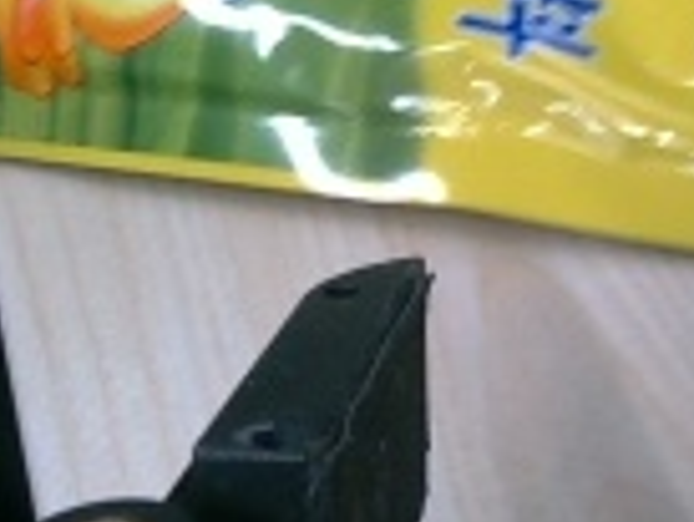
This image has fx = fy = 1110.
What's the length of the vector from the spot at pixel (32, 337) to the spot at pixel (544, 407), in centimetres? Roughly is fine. 8 cm.
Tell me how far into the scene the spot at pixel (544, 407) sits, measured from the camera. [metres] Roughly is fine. 0.14 m.
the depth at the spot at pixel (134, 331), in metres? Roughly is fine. 0.17 m.
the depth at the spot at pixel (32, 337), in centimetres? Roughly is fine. 17 cm.
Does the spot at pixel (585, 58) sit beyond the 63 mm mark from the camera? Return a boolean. True
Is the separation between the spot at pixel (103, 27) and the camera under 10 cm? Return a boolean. False
